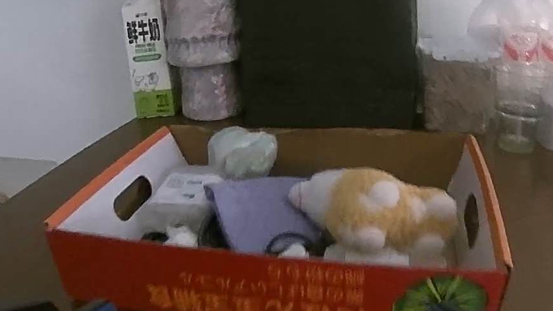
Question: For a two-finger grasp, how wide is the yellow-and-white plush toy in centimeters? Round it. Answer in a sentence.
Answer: A grasp on the yellow-and-white plush toy requires a jaw opening of about 6 centimetres.

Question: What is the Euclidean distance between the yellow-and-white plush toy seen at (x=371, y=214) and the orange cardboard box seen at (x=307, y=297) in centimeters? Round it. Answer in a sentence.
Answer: The segment joining the yellow-and-white plush toy seen at (x=371, y=214) and the orange cardboard box seen at (x=307, y=297) has a length of 7 centimetres.

